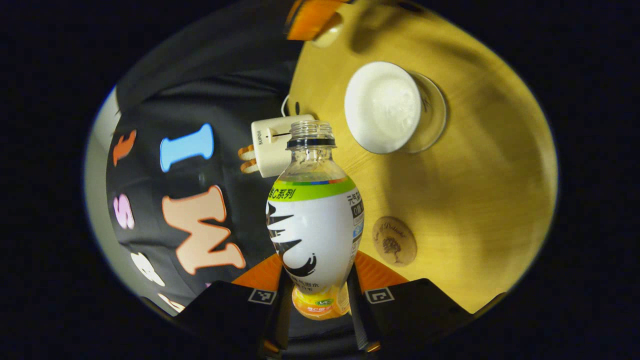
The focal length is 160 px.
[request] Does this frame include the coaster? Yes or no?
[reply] Yes
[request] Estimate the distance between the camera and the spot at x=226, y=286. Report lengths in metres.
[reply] The spot at x=226, y=286 sits about 0.060 meters away.
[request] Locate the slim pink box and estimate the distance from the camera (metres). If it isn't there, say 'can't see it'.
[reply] can't see it
